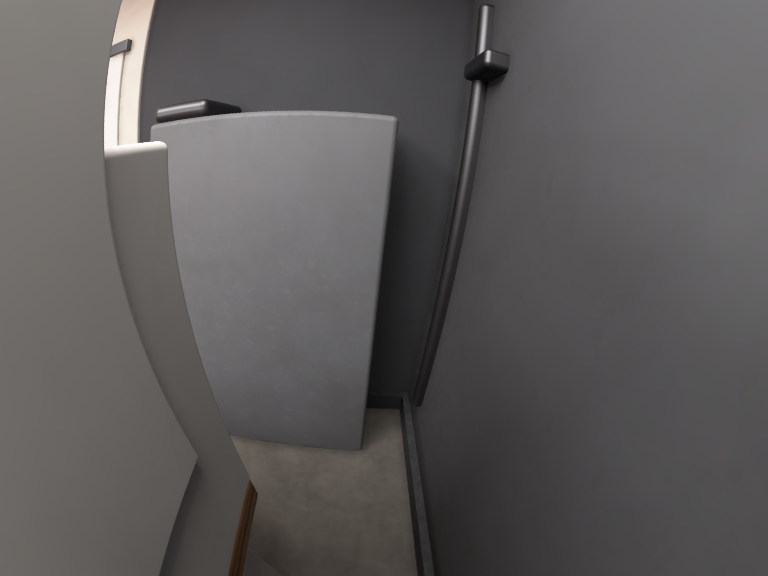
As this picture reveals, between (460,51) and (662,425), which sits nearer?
(662,425)

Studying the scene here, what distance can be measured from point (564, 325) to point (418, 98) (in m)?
1.08

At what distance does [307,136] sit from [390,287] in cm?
86.0

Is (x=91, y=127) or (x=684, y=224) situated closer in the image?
(x=91, y=127)

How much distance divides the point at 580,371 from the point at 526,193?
0.43m

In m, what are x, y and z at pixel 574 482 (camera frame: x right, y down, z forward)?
(0.327, 0.334, 0.356)

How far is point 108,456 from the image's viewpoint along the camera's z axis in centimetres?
12.9

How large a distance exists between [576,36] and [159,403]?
880mm

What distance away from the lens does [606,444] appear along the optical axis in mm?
315

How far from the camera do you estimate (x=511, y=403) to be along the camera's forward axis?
2.064ft

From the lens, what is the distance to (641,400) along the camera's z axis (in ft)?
0.89

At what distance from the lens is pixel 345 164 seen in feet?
2.79

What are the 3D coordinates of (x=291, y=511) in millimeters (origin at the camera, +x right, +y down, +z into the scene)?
(-459, 1109, 1127)

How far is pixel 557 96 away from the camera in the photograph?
0.47m

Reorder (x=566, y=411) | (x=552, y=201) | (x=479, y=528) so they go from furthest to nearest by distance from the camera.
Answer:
(x=479, y=528) → (x=552, y=201) → (x=566, y=411)

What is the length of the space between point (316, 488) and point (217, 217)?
1.36 meters

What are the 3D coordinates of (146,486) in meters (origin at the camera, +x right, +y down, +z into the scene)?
(-0.219, 0.183, 0.165)

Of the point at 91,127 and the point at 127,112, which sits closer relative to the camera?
the point at 91,127

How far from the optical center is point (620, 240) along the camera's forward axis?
1.129 ft

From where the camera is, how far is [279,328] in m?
1.11

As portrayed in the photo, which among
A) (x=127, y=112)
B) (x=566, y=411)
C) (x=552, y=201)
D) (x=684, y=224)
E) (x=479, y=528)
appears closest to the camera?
(x=684, y=224)

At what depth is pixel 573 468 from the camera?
370 mm

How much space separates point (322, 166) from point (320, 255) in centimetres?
29.8
